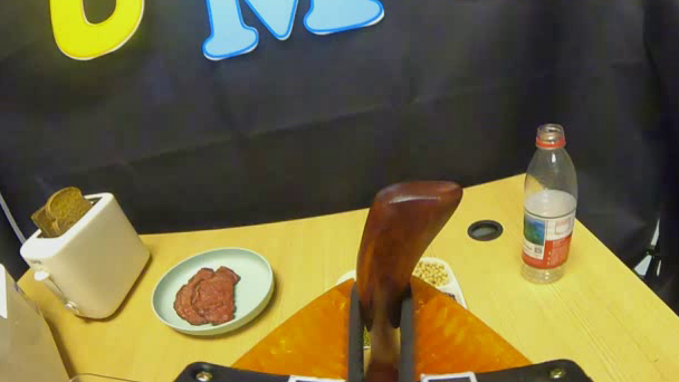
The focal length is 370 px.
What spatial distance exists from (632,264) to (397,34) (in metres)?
0.748

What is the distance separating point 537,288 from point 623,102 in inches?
17.45

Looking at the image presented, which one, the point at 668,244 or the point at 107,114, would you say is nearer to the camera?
the point at 668,244

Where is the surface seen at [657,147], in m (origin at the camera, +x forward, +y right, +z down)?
(0.482, 0.600, -0.057)

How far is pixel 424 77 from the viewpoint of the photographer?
59.0 centimetres

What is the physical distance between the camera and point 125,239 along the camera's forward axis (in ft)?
1.869

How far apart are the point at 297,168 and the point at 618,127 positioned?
2.078ft

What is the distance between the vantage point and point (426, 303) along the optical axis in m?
0.127

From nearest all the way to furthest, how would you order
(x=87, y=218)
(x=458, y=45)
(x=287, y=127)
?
(x=87, y=218), (x=458, y=45), (x=287, y=127)

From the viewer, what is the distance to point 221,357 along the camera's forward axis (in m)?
0.395

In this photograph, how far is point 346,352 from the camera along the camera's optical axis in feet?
0.328

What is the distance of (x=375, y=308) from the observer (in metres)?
0.128

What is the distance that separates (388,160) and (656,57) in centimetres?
56.8

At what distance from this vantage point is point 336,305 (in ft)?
0.426

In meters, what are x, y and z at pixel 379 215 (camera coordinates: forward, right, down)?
(0.108, 0.012, 0.008)

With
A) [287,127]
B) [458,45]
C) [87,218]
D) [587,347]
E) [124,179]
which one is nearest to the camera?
[587,347]

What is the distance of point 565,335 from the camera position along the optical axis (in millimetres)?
292

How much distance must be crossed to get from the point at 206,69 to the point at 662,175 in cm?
92.8

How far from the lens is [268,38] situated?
582 millimetres

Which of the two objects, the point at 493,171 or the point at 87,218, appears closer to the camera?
the point at 87,218

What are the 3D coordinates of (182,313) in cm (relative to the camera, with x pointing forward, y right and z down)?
(46.4, -22.9, 21.1)

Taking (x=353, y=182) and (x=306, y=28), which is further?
(x=353, y=182)

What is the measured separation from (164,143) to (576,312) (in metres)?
0.780
